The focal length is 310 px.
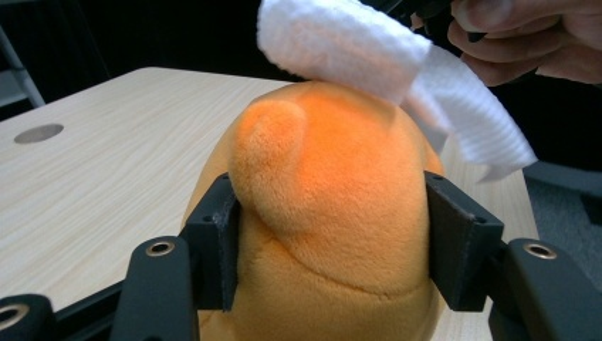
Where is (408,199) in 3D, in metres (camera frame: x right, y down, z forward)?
(0.027, 0.007, 0.078)

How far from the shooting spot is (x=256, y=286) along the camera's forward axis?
0.077 meters

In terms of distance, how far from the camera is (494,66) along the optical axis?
17.0 cm

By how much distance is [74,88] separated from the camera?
197.5cm

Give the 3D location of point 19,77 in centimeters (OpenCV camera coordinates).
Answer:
(-141.9, -47.1, 154.2)

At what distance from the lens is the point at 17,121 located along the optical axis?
15.78 inches

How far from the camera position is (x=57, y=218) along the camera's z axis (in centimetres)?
24.6

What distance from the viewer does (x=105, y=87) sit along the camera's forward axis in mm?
491

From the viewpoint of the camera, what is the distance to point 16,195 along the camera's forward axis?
273 mm

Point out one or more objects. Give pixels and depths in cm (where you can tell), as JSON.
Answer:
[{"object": "wipe", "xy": [398, 70]}, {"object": "plush", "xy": [334, 206], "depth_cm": 7.1}]

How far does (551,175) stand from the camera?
1190mm

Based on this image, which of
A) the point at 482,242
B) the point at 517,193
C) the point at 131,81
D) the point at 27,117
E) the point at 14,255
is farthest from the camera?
the point at 131,81

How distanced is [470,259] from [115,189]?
290 mm

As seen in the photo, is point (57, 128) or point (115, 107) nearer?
point (57, 128)

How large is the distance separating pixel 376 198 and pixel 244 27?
1.273 m

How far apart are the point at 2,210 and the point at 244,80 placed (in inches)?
13.21

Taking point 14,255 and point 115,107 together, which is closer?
point 14,255

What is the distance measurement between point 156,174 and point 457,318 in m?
0.267
